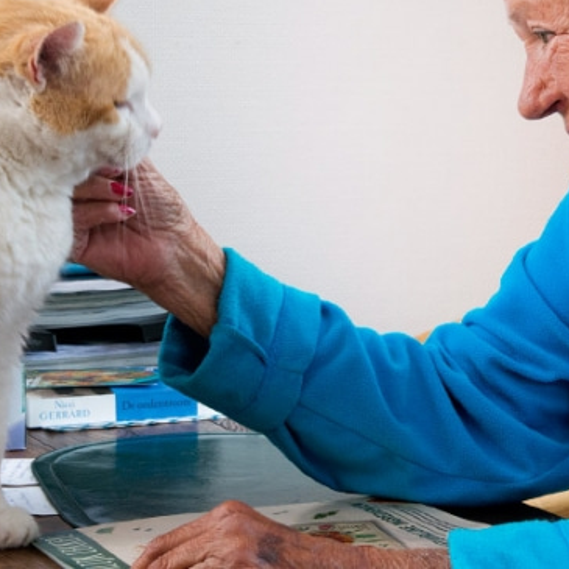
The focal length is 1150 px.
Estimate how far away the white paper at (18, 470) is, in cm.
112.9
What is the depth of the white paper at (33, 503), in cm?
102.9
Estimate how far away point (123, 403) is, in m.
1.35
